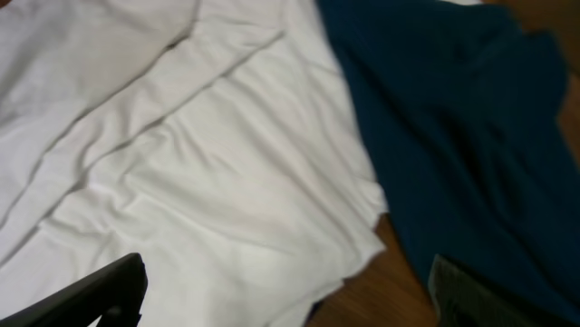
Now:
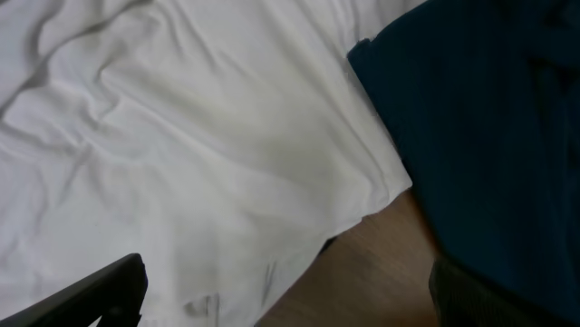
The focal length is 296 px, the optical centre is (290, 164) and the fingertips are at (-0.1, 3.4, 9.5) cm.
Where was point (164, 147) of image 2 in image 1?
[169, 229]
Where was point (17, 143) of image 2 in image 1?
[61, 232]
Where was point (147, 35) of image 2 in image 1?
[157, 147]
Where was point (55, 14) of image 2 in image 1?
[97, 140]
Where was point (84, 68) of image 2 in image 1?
[113, 174]
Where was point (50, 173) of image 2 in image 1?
[81, 255]
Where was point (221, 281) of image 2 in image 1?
out of view
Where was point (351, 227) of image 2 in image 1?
[334, 291]
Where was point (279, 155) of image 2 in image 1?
[263, 229]
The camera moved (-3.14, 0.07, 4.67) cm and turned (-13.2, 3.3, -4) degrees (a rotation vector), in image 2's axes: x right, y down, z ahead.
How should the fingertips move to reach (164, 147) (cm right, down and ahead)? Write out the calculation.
Match in image 1: (169, 229)
Lens distortion: small
With the camera's turn undone = (169, 229) rotated by (13.2, -3.3, 4) degrees = (149, 151)
Parallax in x = 149 - 164 = -15 px
Pixels from centre = 149 - 290 = -141 px
Depth = (focal length * move right - pixels from centre * move ahead) / parallax = (296 * (-3.14) - (-141) * 4.67) / (-15) = (-929.44 - (-658.47)) / (-15) = -270.97 / (-15) = 18.1 cm
Right of the camera = (x - centre x) * depth / focal length = (164 - 290) * 18.1 / 296 = -7.7 cm
Down from the camera = (y - centre y) * depth / focal length = (147 - 164) * 18.1 / 296 = -1.0 cm
From the fingertips = (right, down, depth) - fingertips = (-7.7, -1.0, 18.1) - (-0.1, 3.4, 9.5) = (-7.6, -4.4, 8.6) cm
Between the fingers? no
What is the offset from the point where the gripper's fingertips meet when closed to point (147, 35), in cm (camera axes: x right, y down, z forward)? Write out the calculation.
Match in image 1: (157, 147)
Lens distortion: small
With the camera's turn undone = (157, 147) rotated by (13.2, -3.3, 4) degrees = (133, 64)
Parallax in y = 64 - 35 = 29 px
Pixels from centre = 64 - 164 = -100 px
Depth = (focal length * move down - pixels from centre * move ahead) / parallax = (296 * 0.07 - (-100) * 4.67) / 29 = (20.72 - (-467)) / 29 = 487.72 / 29 = 16.8 cm
Right of the camera: about -8.3 cm
Down from the camera: about -7.4 cm
From the fingertips = (right, down, depth) - fingertips = (-8.3, -7.4, 16.8) - (-0.1, 3.4, 9.5) = (-8.2, -10.8, 7.3) cm
Between the fingers? no
